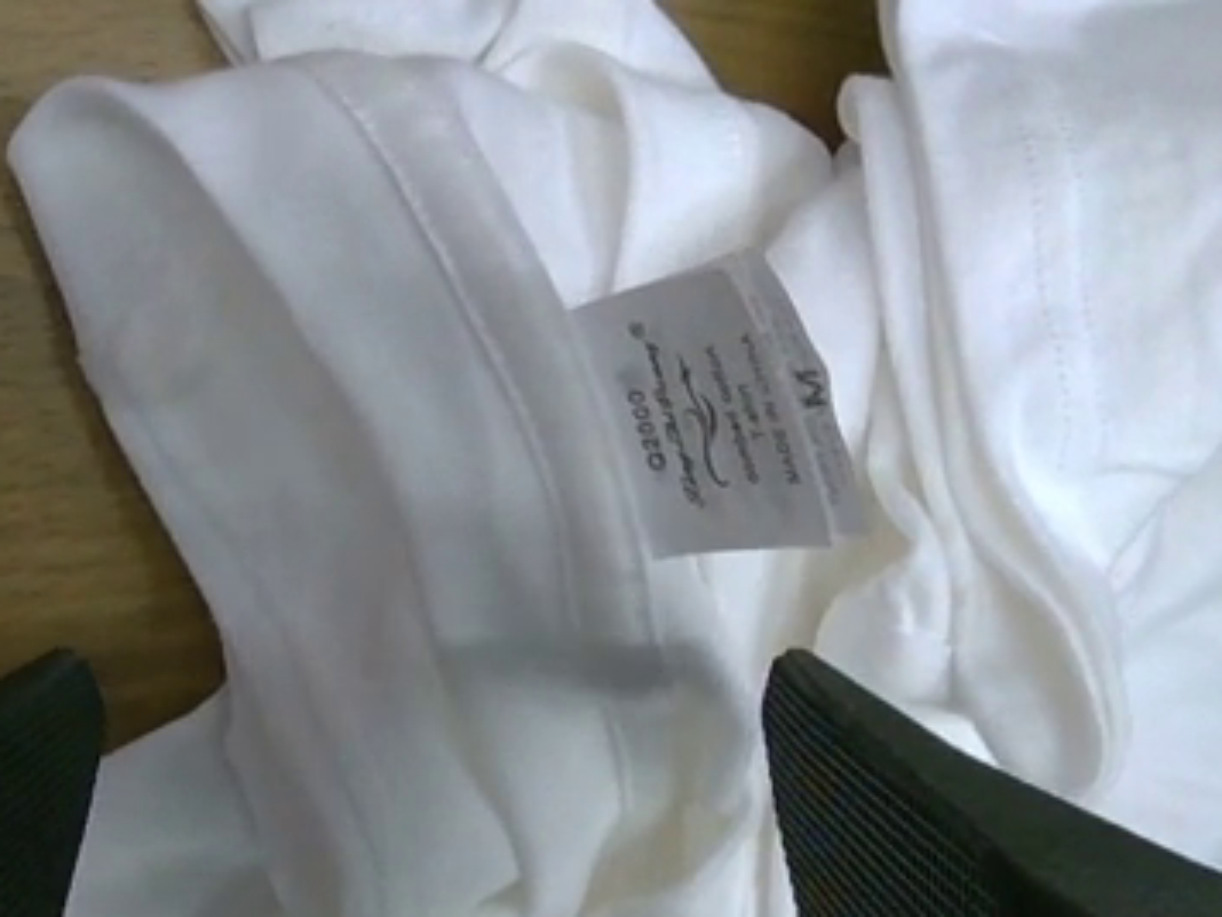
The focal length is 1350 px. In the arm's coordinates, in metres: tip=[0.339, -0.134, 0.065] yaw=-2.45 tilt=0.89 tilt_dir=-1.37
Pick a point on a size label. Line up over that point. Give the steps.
Size label: pixel (712, 372)
Where the gripper would land: (378, 661)
Error right in the image ≈ 0.020 m
Error up in the image ≈ 0.034 m
Image right, in the arm's axes = (cos(yaw), sin(yaw)) = (cos(-2.45), sin(-2.45)) = (-0.770, -0.638)
Image up, in the arm's axes = (-sin(yaw), cos(yaw)) = (0.638, -0.770)
Move = error right * image right + error up * image up = 0.020 * (-0.770, -0.638) + 0.034 * (0.638, -0.770) = (0.006, -0.039) m
New position = tip + move = (0.339, -0.134) + (0.006, -0.039) = (0.345, -0.173) m
Length of the move = sqrt(0.006^2 + (-0.039)^2) = 0.039 m
Already lined up (within 0.02 m)? 0.039 >= 0.02, so no
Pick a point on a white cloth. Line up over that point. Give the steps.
White cloth: pixel (1175, 262)
Where the gripper would land: (378, 661)
Error right in the image ≈ 0.106 m
Error up in the image ≈ 0.048 m
Image right, in the arm's axes = (cos(yaw), sin(yaw)) = (cos(-2.45), sin(-2.45)) = (-0.770, -0.638)
Image up, in the arm's axes = (-sin(yaw), cos(yaw)) = (0.638, -0.770)
Move = error right * image right + error up * image up = 0.106 * (-0.770, -0.638) + 0.048 * (0.638, -0.770) = (-0.051, -0.105) m
New position = tip + move = (0.339, -0.134) + (-0.051, -0.105) = (0.288, -0.239) m
Length of the move = sqrt((-0.051)^2 + (-0.105)^2) = 0.117 m
Already lined up (within 0.02 m)? 0.117 >= 0.02, so no
